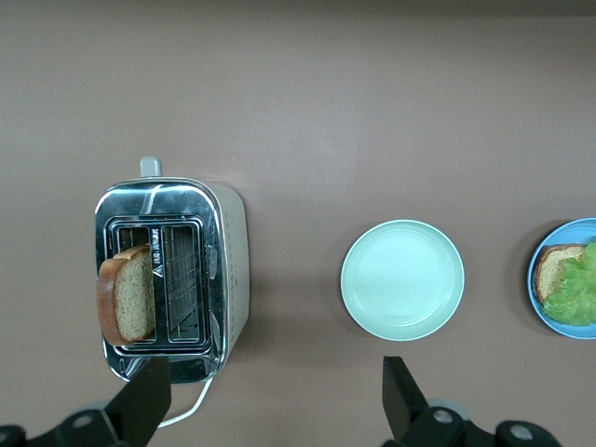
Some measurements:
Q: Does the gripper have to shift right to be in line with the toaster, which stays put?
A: no
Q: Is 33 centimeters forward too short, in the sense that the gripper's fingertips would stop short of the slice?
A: no
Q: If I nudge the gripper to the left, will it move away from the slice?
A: no
